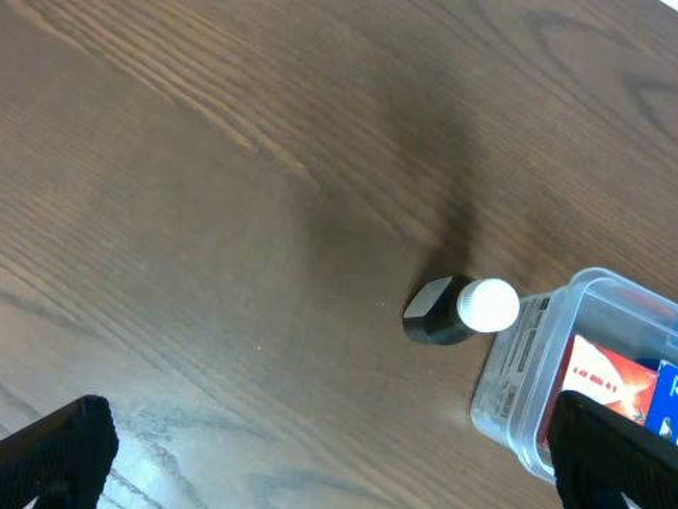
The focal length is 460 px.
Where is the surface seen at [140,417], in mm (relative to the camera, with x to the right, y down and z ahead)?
(-143, 117, 323)

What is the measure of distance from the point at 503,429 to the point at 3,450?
0.958ft

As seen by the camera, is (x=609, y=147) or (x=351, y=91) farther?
(x=609, y=147)

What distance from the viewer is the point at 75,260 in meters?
0.333

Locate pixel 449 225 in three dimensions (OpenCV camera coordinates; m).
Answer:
(0.092, -0.024, 0.387)

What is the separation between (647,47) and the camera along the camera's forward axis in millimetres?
452

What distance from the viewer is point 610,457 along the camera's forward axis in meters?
0.077

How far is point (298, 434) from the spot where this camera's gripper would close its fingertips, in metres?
0.265

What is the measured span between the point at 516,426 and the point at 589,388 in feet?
0.307

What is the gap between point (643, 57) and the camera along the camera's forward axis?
450 millimetres

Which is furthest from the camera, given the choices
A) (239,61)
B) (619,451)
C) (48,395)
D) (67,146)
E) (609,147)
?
(609,147)

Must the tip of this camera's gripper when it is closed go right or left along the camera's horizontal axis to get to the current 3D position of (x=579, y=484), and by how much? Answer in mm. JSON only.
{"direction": "right", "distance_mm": 49}

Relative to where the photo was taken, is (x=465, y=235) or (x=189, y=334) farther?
(x=465, y=235)

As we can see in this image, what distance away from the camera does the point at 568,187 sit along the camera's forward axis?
412 mm

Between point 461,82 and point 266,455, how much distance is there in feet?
1.149

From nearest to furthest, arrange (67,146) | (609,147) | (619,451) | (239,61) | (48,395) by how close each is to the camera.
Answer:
(619,451)
(48,395)
(67,146)
(239,61)
(609,147)

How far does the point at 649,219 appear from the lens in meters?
0.419

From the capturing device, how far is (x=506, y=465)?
0.360 metres

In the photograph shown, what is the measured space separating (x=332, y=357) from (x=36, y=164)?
27.0 centimetres

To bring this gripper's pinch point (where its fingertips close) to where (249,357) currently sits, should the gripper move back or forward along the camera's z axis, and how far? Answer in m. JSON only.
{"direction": "forward", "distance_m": 0.247}

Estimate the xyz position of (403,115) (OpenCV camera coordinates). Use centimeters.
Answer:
(5.5, -12.0, 39.7)

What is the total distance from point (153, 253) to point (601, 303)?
0.323 m

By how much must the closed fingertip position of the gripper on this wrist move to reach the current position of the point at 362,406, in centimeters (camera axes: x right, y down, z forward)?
(2.2, 8.2, 25.5)

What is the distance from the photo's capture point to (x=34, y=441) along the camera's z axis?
70mm

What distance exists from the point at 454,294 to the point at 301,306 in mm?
119

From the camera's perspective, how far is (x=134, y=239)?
1.125 feet
